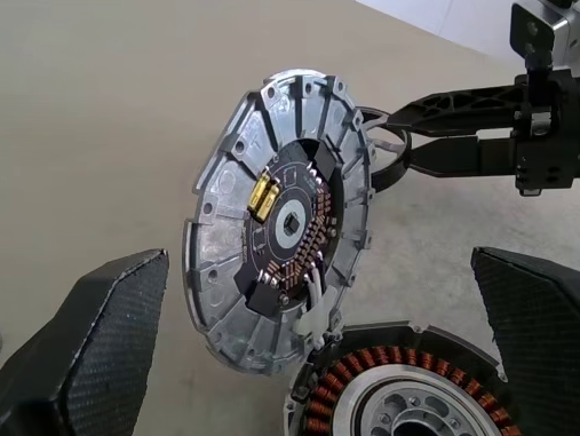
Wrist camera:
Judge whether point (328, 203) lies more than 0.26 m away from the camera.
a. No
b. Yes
a. No

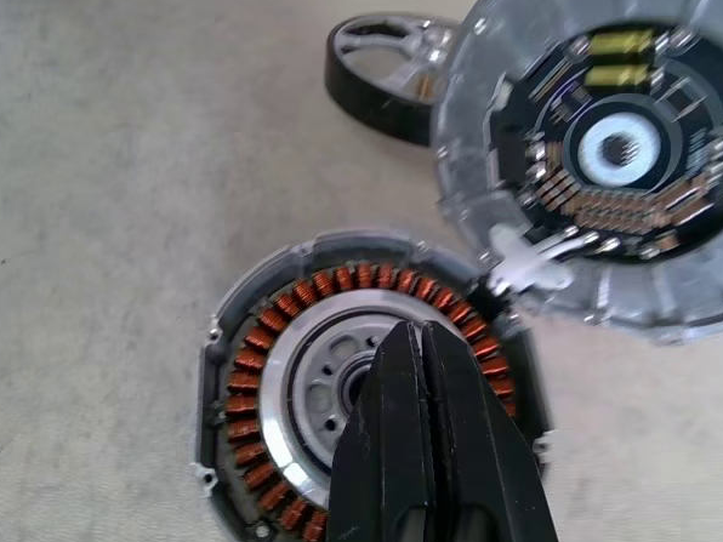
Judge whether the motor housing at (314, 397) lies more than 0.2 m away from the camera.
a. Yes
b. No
b. No

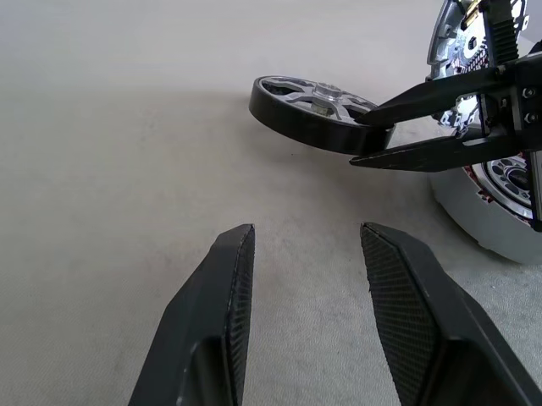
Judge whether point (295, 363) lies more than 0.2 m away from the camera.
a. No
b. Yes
a. No

